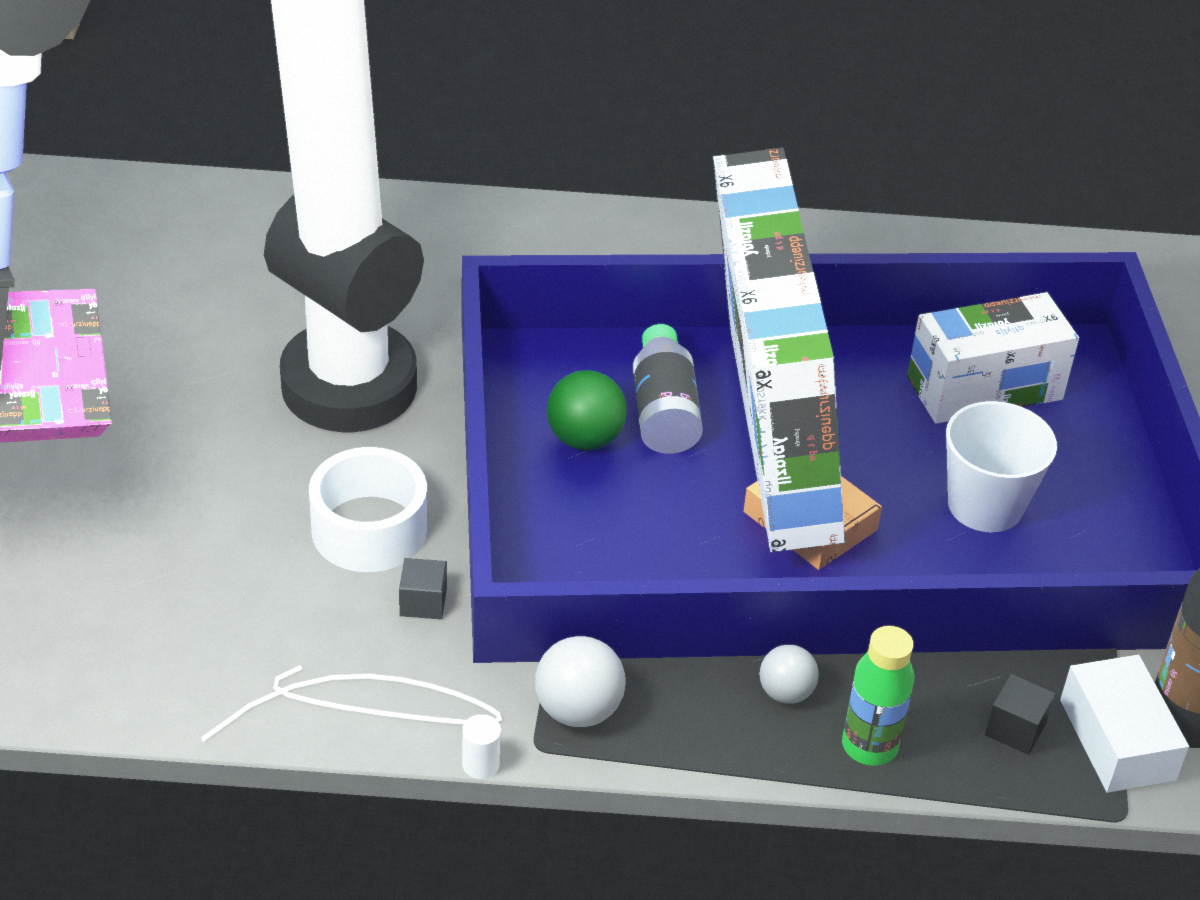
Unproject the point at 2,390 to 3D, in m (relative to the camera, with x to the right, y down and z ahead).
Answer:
(-0.411, -0.041, 1.509)

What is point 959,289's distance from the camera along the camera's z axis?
1955mm

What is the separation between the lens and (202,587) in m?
1.715

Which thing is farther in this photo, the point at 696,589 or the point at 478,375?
the point at 478,375

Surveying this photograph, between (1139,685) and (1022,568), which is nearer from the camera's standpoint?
(1139,685)

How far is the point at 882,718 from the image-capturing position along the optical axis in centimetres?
158.0

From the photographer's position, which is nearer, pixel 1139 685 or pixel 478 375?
pixel 1139 685

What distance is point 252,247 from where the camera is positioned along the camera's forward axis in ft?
6.628

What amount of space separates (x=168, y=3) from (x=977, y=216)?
1317 millimetres

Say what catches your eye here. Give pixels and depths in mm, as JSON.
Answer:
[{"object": "cup", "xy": [997, 451], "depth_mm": 1820}, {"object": "ball", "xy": [586, 410], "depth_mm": 1796}]

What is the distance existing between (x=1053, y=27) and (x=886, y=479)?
1.915 meters

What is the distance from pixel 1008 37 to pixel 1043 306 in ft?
5.682

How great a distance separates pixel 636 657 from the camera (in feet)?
5.516

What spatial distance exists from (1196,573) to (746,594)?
12.82 inches

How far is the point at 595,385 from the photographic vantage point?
1.804 m

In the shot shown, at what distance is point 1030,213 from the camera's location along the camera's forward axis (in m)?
3.185

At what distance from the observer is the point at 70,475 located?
179.7cm

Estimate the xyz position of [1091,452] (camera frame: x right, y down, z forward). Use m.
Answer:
(0.419, 0.002, 1.871)
